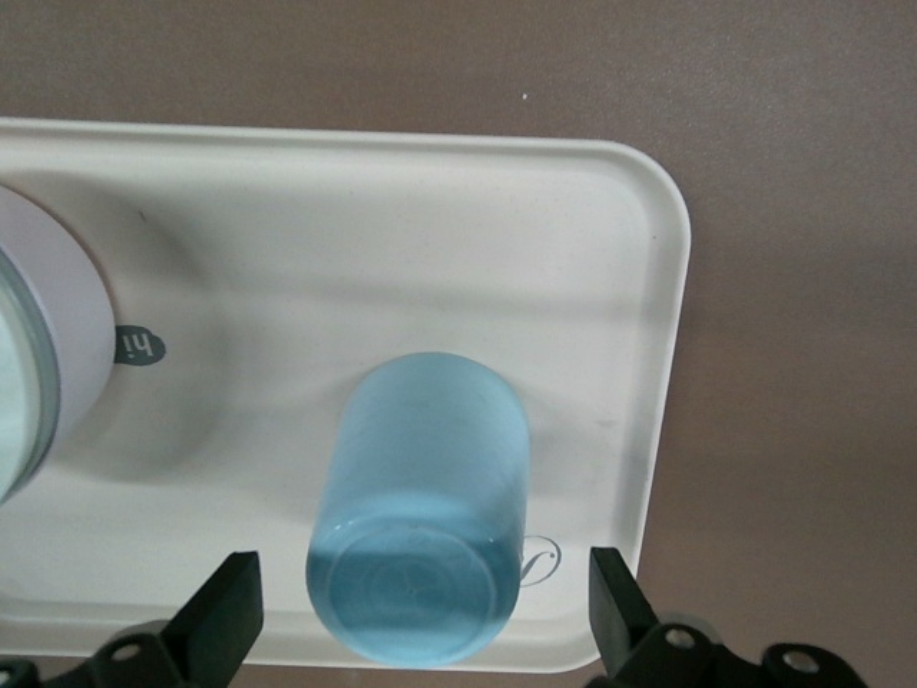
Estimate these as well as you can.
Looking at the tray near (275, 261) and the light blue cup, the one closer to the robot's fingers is the light blue cup.
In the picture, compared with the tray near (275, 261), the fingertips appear lower.
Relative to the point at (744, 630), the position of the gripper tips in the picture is higher.
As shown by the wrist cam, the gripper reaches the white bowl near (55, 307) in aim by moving up.
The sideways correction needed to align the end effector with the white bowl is 0.111 m to the left.
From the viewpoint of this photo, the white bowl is 0.163 m away.
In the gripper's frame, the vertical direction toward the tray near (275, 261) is up.
